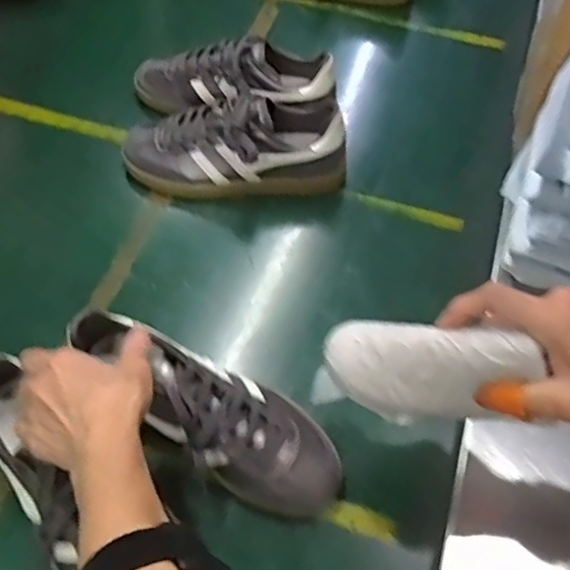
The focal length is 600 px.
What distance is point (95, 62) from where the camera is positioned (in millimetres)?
955

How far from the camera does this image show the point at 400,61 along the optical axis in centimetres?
87.7

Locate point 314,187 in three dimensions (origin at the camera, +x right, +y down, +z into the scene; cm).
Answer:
(3.5, -11.3, 70.0)

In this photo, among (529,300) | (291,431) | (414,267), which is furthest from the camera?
(414,267)

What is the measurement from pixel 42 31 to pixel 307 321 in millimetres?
651

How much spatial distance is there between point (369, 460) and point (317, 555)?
9.2cm

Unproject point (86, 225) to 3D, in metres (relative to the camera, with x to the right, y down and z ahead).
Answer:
(-0.232, -0.069, 0.706)

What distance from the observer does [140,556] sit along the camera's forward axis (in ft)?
0.963

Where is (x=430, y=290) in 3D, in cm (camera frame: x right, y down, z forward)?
(15.5, 0.6, 64.5)

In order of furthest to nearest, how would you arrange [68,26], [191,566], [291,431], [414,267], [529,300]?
[68,26]
[414,267]
[291,431]
[529,300]
[191,566]

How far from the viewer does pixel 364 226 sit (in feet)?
2.190

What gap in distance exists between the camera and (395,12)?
0.913m

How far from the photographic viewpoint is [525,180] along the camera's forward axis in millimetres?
536

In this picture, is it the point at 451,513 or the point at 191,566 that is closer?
the point at 191,566

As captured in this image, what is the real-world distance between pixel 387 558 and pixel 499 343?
0.242 m

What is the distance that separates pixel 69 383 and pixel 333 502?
24.7 cm

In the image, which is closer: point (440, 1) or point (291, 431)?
point (291, 431)

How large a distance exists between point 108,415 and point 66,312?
290 millimetres

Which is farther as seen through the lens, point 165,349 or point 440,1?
point 440,1

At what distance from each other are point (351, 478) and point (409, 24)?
0.663 metres

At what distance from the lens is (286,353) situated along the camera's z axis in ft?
1.992

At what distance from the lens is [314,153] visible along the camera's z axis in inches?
26.03

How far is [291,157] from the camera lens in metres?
0.665
